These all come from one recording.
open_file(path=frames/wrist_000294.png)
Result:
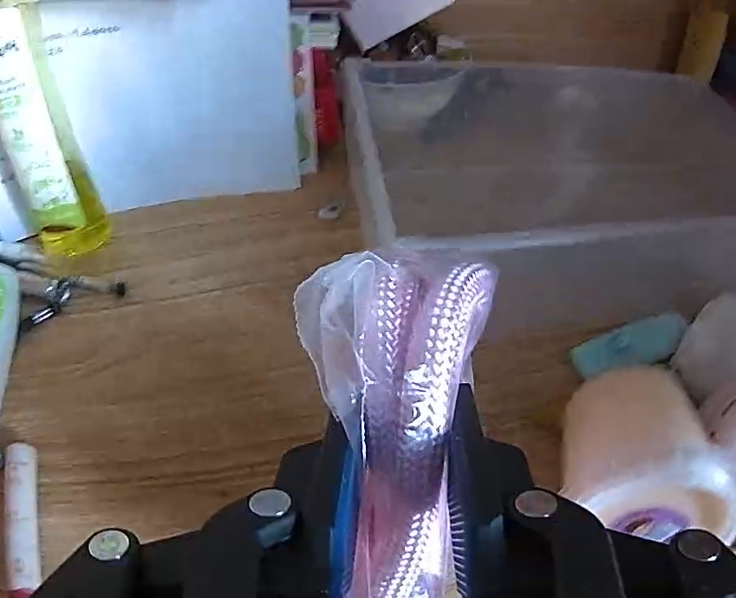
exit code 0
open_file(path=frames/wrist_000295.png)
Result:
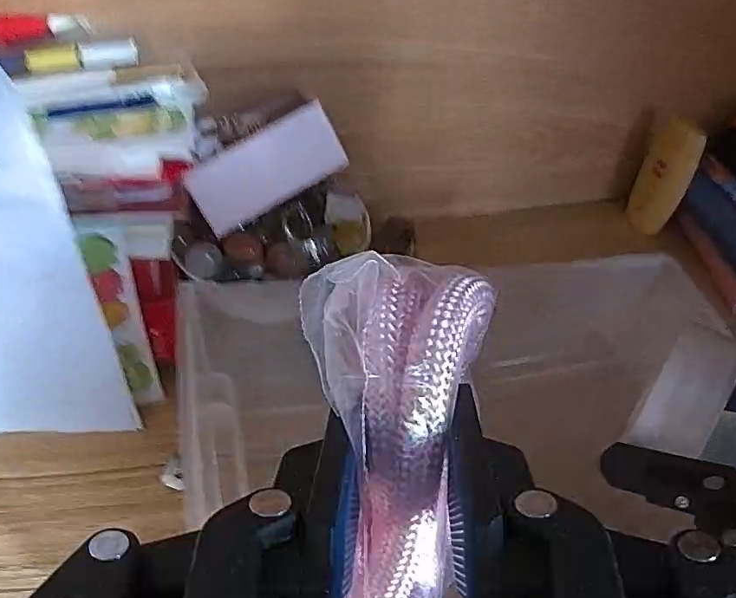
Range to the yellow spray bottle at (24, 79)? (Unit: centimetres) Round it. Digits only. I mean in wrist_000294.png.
20
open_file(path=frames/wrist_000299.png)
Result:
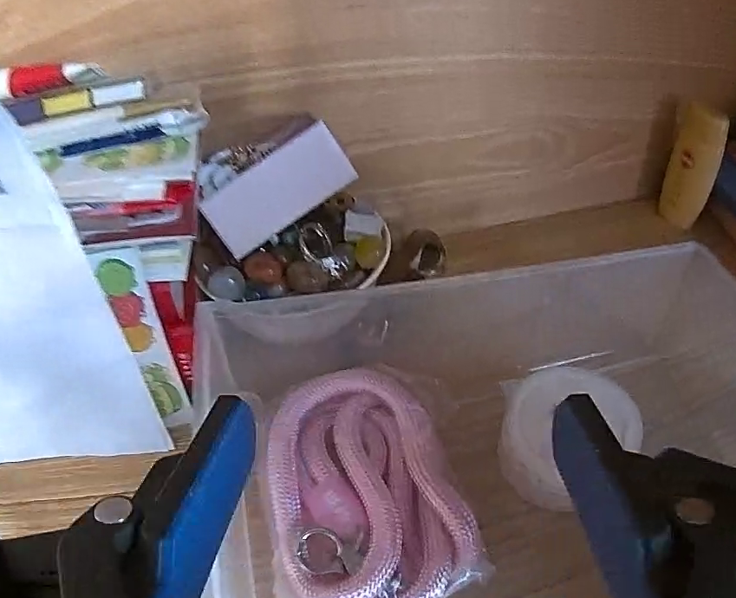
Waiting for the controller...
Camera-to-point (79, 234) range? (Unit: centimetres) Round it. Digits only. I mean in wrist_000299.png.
17
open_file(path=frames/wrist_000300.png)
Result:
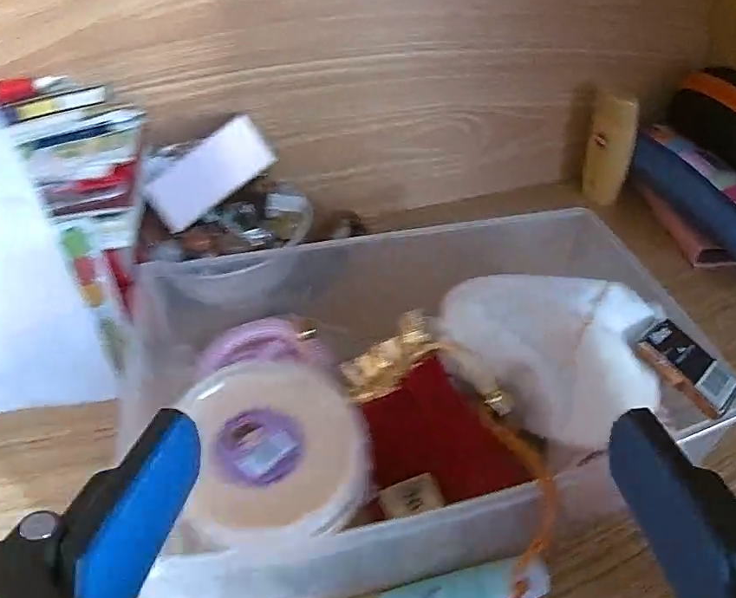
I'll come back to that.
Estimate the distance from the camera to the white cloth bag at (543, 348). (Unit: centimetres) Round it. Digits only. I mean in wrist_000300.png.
20
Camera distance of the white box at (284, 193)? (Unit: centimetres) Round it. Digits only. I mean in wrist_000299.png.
24
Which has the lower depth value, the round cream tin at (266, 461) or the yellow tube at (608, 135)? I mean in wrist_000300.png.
round cream tin
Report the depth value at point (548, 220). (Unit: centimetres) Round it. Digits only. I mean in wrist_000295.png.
40
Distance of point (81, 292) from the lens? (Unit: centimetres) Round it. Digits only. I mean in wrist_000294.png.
27
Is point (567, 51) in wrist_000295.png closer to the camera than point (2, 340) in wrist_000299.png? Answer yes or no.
no
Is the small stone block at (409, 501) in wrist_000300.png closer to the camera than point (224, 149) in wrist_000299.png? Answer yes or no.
yes
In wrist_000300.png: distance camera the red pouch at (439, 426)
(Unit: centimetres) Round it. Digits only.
22
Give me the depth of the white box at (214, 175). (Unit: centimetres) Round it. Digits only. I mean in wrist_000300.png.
29
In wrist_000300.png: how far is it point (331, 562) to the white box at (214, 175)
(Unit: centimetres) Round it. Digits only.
21
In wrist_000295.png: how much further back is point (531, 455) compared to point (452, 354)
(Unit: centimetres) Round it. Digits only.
14
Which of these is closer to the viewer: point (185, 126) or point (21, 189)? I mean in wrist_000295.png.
point (21, 189)
